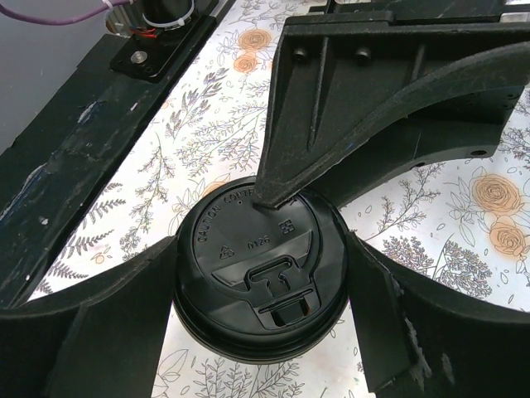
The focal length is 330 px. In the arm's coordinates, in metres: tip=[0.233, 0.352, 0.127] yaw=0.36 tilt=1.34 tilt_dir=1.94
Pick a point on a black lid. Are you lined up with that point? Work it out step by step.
Black lid: at (262, 294)
Spot straight below the gripper: (262, 244)
Error right in the picture: about 0.001 m
Error up in the picture: about -0.024 m
Picture right, in the arm's axes = (cos(yaw), sin(yaw)) = (cos(0.36), sin(0.36)) = (0.936, 0.352)
Picture up, in the arm's axes = (-sin(yaw), cos(yaw)) = (-0.352, 0.936)
Move = error right * picture right + error up * picture up = 0.001 * (0.936, 0.352) + (-0.024) * (-0.352, 0.936) = (0.009, -0.022) m
Target = tip + move = (0.233, 0.352) + (0.009, -0.022) = (0.242, 0.330) m
Distance to move = sqrt(0.009^2 + (-0.022)^2) = 0.024 m
Lined up (within 0.02 m)? 0.024 >= 0.02, so no
